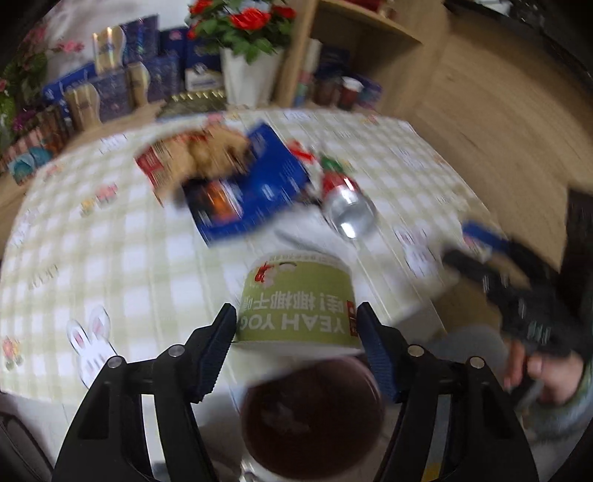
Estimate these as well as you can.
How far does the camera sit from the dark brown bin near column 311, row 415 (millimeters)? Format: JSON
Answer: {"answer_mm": 407}
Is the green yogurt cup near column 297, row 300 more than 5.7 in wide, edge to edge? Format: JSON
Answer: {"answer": false}
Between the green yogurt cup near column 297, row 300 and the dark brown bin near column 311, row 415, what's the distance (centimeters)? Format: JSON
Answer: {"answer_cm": 46.2}
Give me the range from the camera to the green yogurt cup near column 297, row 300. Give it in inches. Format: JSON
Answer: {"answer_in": 4.4}
